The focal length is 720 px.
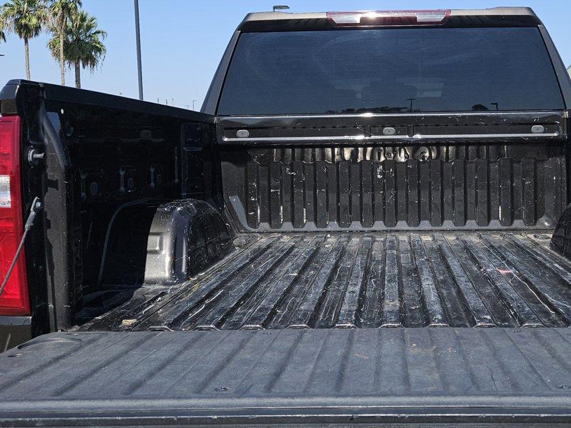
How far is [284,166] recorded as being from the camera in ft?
13.7

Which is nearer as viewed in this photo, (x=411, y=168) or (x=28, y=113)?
(x=28, y=113)

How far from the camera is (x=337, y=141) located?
404 cm

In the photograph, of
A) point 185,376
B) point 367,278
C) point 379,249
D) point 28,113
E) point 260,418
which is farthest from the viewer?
point 379,249

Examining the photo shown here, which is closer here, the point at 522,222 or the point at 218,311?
the point at 218,311

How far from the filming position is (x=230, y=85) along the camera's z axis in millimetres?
4255

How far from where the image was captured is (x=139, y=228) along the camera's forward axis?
3.29 metres

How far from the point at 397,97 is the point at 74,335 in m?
2.40

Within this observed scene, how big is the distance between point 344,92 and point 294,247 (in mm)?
980

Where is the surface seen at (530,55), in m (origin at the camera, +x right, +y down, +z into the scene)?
(1.42, -0.92, 4.04)

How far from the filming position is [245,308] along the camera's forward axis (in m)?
2.80

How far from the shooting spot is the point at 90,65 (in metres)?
53.5

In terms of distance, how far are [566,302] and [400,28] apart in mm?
2115

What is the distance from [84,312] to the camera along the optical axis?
9.13 ft

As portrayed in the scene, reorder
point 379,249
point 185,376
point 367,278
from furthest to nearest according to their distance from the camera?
point 379,249 > point 367,278 > point 185,376

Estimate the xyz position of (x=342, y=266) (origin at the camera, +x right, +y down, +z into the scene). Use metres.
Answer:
(0.27, 0.25, 3.39)

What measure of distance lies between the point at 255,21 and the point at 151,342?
2.41 m

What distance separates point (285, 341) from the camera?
2.30 meters

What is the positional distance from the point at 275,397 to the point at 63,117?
1392 millimetres

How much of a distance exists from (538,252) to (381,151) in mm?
1091

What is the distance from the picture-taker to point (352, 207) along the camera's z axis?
4208 millimetres

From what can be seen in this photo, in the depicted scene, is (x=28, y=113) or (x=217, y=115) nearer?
(x=28, y=113)

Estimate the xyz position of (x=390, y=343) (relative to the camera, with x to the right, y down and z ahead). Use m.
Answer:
(0.32, 0.40, 2.21)
